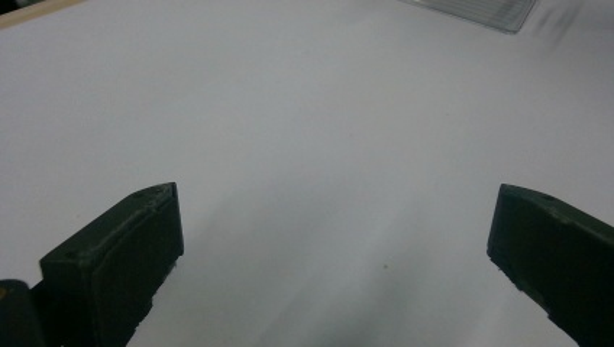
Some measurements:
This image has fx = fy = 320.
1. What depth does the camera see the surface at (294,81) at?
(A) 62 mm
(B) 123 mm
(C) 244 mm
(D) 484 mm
(C) 244 mm
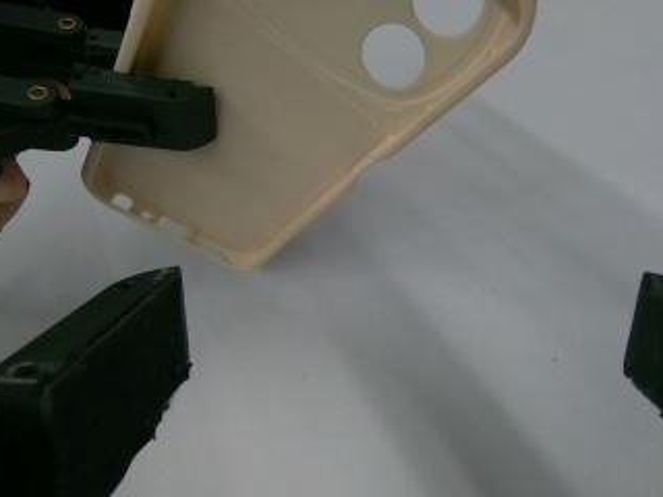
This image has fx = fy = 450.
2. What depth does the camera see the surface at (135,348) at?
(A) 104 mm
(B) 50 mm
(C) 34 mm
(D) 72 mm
(D) 72 mm
